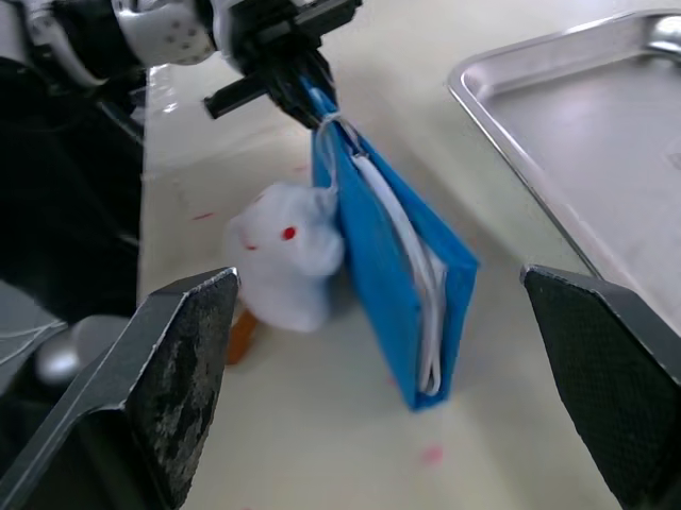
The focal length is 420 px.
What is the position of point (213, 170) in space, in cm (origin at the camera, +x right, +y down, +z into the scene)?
(-9.9, -6.3, 33.0)

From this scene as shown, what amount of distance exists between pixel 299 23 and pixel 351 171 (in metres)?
0.122

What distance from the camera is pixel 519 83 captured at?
13.00 inches

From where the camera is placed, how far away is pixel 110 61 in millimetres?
306

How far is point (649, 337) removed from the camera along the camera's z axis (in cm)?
6.3

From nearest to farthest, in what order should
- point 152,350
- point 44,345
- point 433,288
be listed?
point 152,350 < point 433,288 < point 44,345

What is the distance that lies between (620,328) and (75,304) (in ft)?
3.200

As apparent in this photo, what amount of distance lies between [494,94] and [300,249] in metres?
0.230

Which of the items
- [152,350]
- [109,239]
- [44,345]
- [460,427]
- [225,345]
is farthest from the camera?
[109,239]

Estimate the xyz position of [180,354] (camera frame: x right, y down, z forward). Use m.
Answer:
(-0.026, 0.017, 0.068)

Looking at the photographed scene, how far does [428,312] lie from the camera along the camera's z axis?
0.143m

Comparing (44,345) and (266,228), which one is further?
(44,345)

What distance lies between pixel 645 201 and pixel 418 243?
0.172 meters

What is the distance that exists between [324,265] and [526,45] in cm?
26.2

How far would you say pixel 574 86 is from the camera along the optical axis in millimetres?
320

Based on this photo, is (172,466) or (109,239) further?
(109,239)

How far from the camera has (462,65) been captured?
1.074 ft

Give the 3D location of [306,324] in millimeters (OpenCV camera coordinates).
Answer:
(-16, 37, 209)

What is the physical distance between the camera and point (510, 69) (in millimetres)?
329

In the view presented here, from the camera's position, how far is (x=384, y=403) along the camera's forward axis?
0.599 ft

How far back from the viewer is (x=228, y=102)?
10.27 inches

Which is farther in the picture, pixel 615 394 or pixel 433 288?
pixel 433 288

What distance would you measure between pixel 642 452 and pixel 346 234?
0.156 metres
